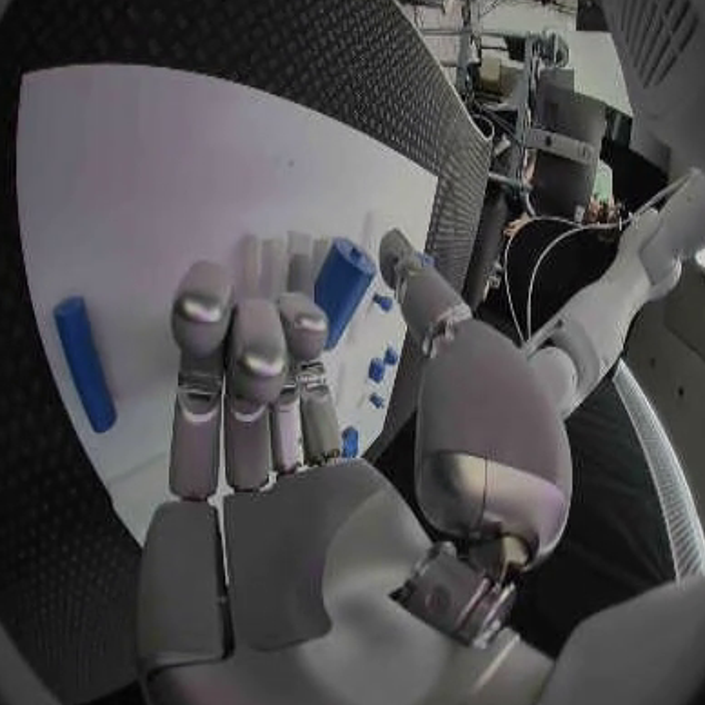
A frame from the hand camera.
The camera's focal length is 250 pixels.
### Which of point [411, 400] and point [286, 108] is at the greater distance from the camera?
point [411, 400]

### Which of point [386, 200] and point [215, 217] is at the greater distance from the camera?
point [386, 200]

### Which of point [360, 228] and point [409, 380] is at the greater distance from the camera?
point [409, 380]

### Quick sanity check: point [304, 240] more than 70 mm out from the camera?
yes

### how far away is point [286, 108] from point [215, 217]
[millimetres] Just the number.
65

